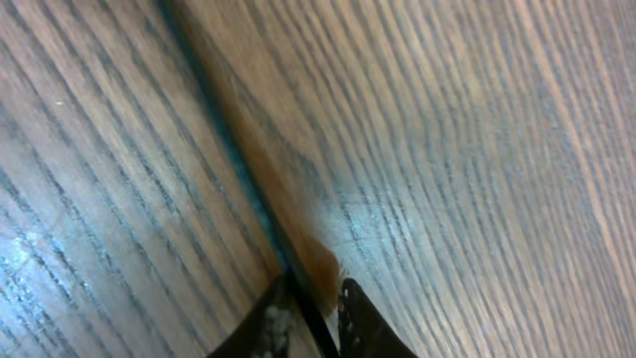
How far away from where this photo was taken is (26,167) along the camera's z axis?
0.270 feet

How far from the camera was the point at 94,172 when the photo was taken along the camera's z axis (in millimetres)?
86

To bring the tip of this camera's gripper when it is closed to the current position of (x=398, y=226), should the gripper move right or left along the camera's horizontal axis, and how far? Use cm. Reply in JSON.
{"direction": "right", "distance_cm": 2.7}

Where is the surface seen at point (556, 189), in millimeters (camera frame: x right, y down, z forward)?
(87, 4, 118)

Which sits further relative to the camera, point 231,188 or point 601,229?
point 601,229

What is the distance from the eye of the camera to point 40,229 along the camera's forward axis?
8.5 centimetres

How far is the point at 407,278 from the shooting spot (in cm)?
10.9

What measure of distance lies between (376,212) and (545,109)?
0.233ft

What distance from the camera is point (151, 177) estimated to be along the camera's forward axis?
0.09 metres

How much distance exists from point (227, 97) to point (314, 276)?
6.0cm

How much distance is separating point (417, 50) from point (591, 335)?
0.14m

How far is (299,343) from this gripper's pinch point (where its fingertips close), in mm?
37

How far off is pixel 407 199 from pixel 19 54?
113 mm

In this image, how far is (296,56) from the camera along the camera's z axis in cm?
9.3

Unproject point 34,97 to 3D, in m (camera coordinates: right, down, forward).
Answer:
(-0.072, -0.021, 0.081)

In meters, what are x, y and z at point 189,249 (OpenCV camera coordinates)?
(-0.038, 0.020, 0.093)

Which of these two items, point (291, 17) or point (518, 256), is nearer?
point (291, 17)

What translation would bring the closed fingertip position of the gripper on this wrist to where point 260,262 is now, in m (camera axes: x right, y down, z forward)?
(-0.017, -0.009, 0.002)

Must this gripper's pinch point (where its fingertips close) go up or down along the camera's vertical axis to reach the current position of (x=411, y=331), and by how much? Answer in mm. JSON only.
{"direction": "down", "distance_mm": 19}

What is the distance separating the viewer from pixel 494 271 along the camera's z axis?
11.6 centimetres

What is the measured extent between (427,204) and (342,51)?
0.06 metres

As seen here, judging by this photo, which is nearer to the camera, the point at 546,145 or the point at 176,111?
the point at 176,111

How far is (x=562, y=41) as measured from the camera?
11.0cm

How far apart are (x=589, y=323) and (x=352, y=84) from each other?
136mm

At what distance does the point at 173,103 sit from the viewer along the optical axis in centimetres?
8.8
